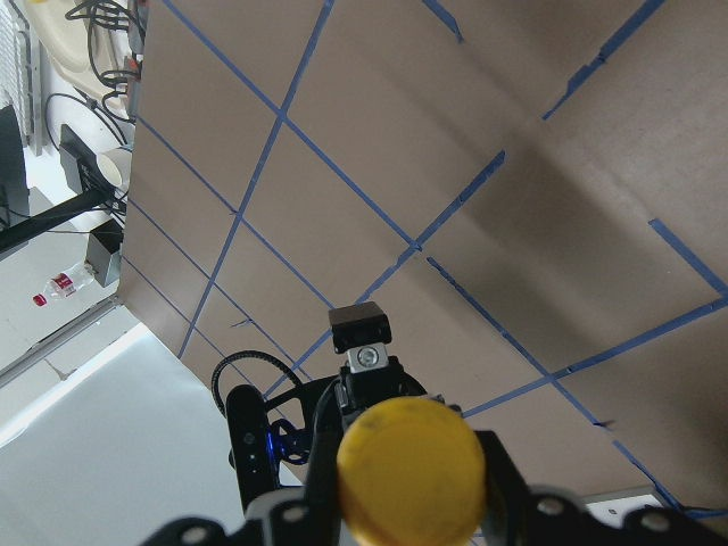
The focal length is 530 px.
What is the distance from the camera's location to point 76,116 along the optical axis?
1.16 meters

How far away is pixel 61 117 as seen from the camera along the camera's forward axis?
120.1cm

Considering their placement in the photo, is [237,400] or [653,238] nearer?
[237,400]

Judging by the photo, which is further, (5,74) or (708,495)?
(5,74)

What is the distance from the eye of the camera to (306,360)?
1.02 m

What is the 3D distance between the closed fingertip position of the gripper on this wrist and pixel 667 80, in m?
0.40

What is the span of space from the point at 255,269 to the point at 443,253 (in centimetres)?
40.3

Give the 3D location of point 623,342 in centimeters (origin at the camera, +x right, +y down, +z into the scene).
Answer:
(28.0, 7.6, 57.5)

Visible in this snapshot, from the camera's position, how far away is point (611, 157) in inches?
18.52

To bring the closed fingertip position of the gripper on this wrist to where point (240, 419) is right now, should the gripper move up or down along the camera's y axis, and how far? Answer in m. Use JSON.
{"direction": "down", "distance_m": 0.035}

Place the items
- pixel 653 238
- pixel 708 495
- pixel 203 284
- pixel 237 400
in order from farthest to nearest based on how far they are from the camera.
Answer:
pixel 203 284 → pixel 708 495 → pixel 653 238 → pixel 237 400

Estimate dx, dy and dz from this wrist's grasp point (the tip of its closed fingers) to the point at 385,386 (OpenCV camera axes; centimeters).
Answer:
(-0.2, 0.1, 11.4)

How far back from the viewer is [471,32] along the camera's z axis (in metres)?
0.48

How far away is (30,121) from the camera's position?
125.4 cm

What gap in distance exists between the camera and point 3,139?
3.328 feet

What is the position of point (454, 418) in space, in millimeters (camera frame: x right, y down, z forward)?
(23, 38, 139)

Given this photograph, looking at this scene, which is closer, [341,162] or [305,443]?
[305,443]

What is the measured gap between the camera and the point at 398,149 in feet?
1.97

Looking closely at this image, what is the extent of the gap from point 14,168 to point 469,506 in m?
1.25

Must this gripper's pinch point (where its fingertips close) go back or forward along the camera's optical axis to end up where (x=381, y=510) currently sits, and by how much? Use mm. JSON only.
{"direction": "back", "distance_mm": 32}

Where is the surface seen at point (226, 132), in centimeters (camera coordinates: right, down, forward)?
(-20.1, -20.3, 76.2)

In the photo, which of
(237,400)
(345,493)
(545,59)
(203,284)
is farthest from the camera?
(203,284)

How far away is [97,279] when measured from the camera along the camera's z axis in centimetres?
147.2

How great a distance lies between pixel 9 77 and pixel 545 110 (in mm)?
1178

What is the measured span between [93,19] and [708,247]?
2.978ft

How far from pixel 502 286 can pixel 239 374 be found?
802 millimetres

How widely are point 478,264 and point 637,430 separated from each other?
278 mm
